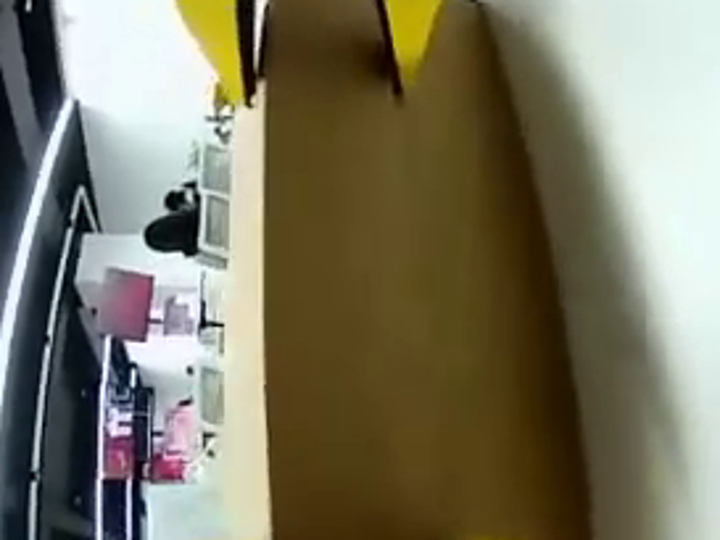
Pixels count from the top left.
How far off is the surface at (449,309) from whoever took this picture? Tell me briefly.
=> Looking through the camera, the surface at (449,309) is about 14.9 centimetres away.
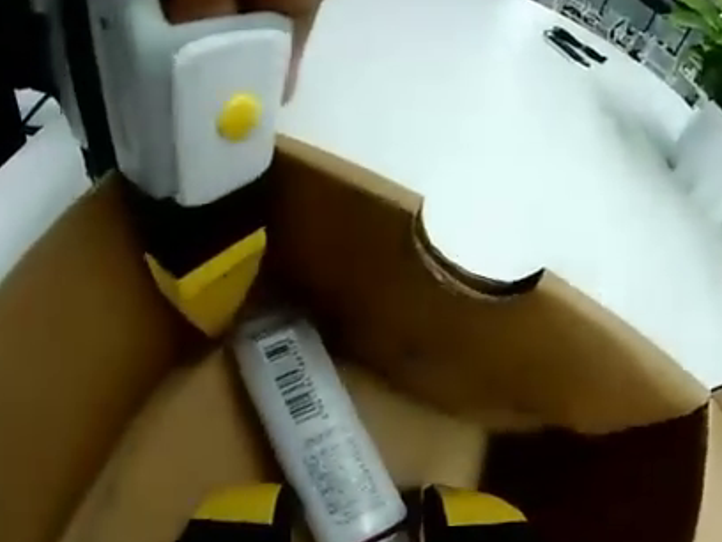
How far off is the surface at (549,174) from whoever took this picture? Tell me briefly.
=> Looking through the camera, the surface at (549,174) is about 26.0 centimetres away.
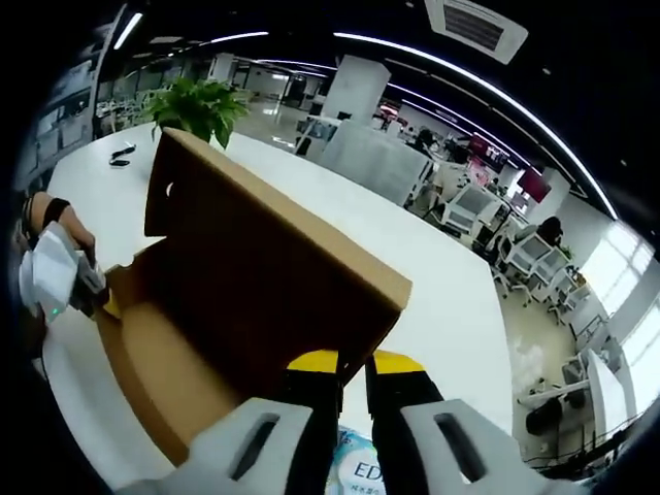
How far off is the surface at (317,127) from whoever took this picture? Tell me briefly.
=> Looking through the camera, the surface at (317,127) is about 330.9 centimetres away.
